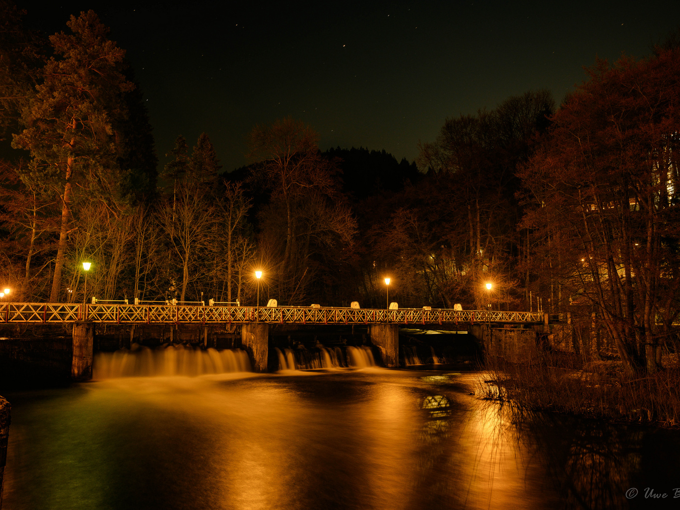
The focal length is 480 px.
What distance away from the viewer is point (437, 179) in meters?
41.6

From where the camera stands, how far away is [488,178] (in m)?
39.3

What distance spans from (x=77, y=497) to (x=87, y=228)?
2370 cm

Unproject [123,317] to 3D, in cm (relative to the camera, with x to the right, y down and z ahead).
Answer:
(-1013, 291, 2258)

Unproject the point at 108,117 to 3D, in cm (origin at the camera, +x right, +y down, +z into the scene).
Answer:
(-1254, -745, 2608)

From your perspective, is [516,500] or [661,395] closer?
[516,500]

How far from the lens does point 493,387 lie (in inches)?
766

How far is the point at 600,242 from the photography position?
1965 centimetres

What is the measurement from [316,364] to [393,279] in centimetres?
1997

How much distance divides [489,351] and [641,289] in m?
13.2

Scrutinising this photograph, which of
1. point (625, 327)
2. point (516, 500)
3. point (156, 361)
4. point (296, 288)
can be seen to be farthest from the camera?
point (296, 288)

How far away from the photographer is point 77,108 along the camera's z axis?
24573 millimetres

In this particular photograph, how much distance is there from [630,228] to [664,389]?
6.16 meters

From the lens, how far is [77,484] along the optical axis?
1024 centimetres

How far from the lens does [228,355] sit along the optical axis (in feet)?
83.2

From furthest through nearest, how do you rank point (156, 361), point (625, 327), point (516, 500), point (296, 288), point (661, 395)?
point (296, 288) > point (156, 361) > point (625, 327) > point (661, 395) > point (516, 500)

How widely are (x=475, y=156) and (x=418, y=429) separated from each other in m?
28.5

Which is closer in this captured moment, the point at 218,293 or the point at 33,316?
the point at 33,316

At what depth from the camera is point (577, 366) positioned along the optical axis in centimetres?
1847

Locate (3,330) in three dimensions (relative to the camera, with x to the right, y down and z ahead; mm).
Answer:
(-17416, 3894, 24970)

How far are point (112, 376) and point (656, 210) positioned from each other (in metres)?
23.5

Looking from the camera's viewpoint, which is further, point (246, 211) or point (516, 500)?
point (246, 211)

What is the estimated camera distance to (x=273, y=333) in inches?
1323
